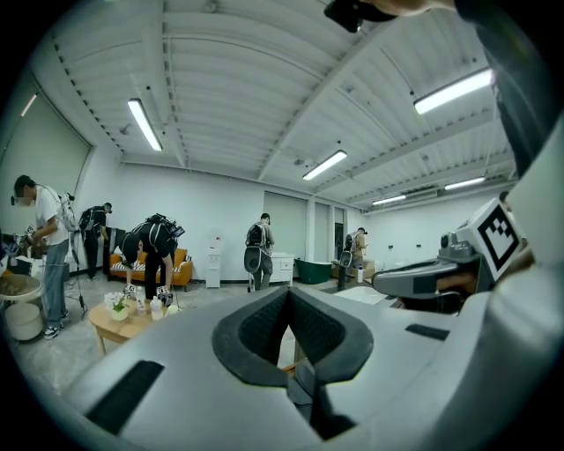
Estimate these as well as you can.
Query: What depth does the camera see the spot at [228, 246] at (m)? Roughly is fine. Use a full sentence.
Result: From where the picture was taken, the spot at [228, 246] is about 3.0 m away.
Query: Looking at this photo, what's the depth of the spot at [407, 186] (m)? Roughly is fine. Use a full sentence.
Result: Relative to the camera, the spot at [407, 186] sits at a depth of 2.9 m.
Query: Is the spot at [367, 157] less than 5 m out from the lens?
Result: Yes.
